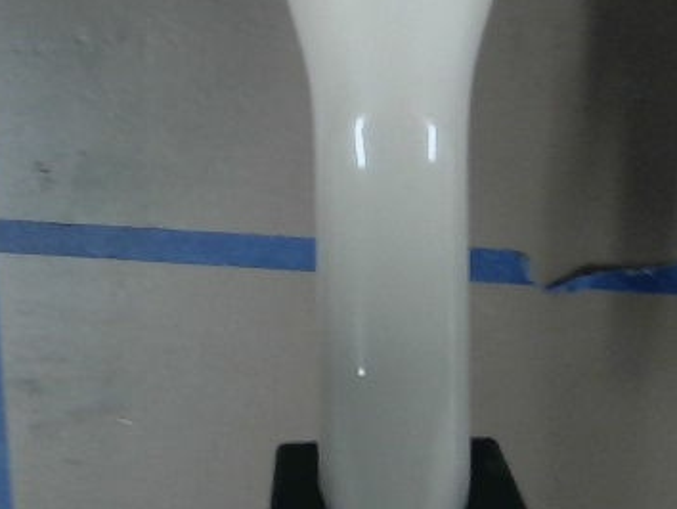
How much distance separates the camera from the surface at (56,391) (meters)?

0.264 m.

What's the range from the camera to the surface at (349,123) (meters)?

0.128 m.

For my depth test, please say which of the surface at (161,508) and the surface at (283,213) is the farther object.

The surface at (161,508).

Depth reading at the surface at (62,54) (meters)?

0.226 m.

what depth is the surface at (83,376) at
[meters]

0.262 m.

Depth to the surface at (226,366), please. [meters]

0.258 m.

